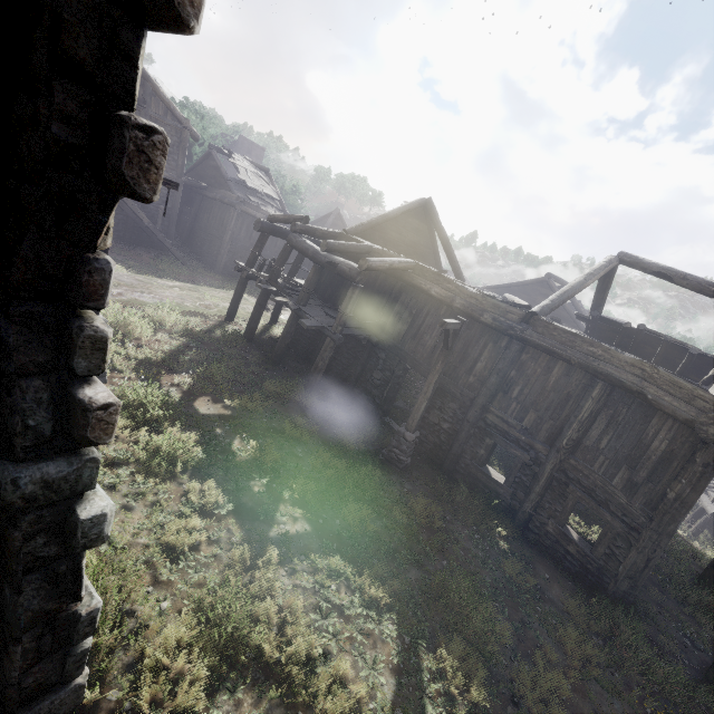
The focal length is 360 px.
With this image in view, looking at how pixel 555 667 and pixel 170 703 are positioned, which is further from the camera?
pixel 555 667

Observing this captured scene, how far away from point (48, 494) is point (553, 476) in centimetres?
1056

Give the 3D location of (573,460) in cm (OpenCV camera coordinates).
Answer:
(566, 269, 930)

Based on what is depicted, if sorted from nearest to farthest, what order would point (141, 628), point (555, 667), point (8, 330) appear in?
point (8, 330)
point (141, 628)
point (555, 667)

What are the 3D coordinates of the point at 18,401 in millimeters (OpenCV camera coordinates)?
(-2073, 270, 2186)

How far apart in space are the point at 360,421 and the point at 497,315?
5766mm

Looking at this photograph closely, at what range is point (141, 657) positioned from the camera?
432cm

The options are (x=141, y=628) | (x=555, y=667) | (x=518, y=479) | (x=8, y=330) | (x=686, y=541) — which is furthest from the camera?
(x=686, y=541)

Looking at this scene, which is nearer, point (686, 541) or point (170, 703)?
point (170, 703)

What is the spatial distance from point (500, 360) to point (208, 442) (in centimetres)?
839

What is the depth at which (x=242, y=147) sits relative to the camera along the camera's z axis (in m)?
46.0

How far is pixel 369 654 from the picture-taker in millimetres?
5508

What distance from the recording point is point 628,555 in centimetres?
844

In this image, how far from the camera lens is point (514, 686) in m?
5.86

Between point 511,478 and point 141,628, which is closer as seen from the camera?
point 141,628

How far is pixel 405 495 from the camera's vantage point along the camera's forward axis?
31.2ft

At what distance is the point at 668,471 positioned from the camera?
8.11 m

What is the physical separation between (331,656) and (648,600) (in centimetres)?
909

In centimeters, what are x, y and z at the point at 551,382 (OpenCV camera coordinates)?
(535, 69, 981)

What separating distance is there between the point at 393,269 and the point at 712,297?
9.95 metres

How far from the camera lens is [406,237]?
19.1 metres

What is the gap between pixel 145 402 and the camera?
8945 mm

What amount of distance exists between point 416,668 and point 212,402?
25.9 feet
